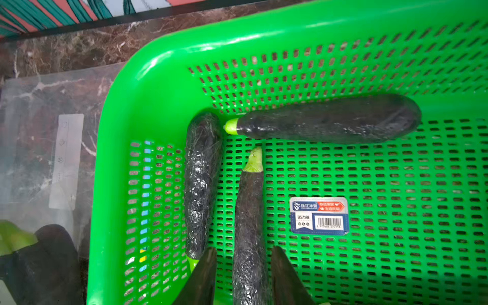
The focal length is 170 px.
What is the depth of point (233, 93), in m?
0.159
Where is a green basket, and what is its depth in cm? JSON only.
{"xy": [316, 51], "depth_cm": 11.6}
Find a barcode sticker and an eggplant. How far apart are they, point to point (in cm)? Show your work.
Barcode sticker: at (326, 223), depth ≈ 17.3 cm
Eggplant: at (373, 119), depth ≈ 13.8 cm
Offset across the image ≈ 9.4 cm
Depth offset = 17.3 - 13.8 = 3.5 cm
Distance = √(offset across the image² + depth offset²) = √(9.4² + 3.5²) = 10.0 cm
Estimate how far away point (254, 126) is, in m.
0.168
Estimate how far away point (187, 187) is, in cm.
17.6
